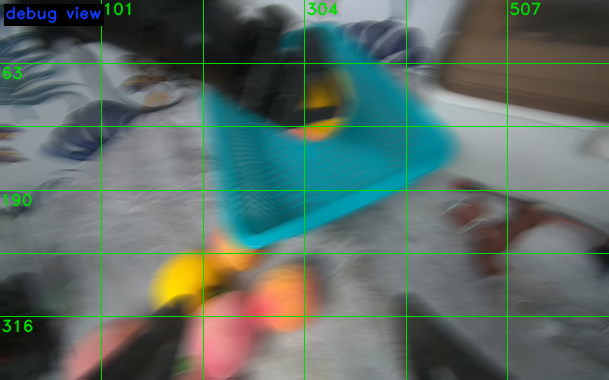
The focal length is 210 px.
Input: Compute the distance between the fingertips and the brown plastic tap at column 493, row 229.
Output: approx 11.1 inches
